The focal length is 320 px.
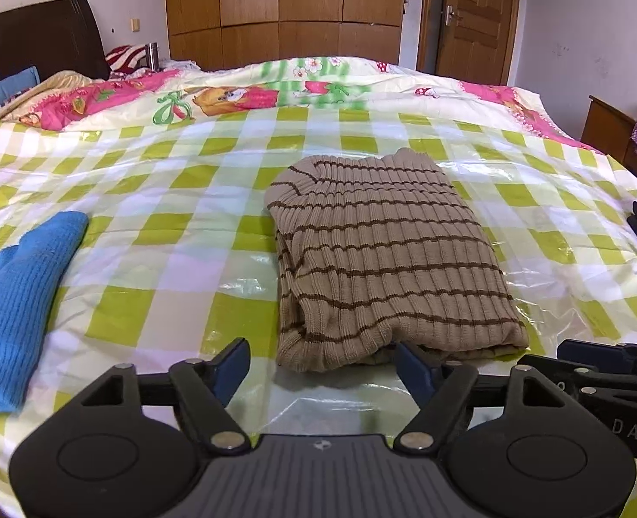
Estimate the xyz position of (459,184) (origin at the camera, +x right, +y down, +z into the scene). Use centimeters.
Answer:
(19.0, -10.3, 39.9)

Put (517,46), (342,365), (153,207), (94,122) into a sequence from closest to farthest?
1. (342,365)
2. (153,207)
3. (94,122)
4. (517,46)

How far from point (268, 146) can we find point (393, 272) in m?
0.319

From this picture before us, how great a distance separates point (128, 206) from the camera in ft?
1.124

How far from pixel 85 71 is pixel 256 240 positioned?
4.510ft

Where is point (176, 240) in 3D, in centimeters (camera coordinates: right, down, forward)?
(-13.9, -1.9, 29.4)

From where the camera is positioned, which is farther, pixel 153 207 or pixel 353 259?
pixel 153 207

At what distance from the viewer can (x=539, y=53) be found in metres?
1.785

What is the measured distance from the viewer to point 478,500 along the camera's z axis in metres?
0.039

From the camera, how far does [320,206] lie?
277 millimetres

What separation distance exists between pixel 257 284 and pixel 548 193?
16.84 inches

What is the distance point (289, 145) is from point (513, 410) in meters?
0.455

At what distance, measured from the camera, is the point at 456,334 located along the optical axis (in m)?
0.194

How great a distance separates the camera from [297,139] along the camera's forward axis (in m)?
0.474

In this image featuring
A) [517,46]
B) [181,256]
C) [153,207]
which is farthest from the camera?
[517,46]

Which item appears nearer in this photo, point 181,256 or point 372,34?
point 181,256

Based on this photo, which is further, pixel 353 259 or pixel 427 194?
pixel 427 194

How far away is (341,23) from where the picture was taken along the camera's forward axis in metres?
1.719

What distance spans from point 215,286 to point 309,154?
10.26 inches

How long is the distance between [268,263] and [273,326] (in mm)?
67

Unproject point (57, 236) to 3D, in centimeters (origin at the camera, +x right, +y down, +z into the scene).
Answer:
(-28.6, -2.8, 26.7)

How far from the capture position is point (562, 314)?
229 mm

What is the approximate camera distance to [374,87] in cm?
78.1
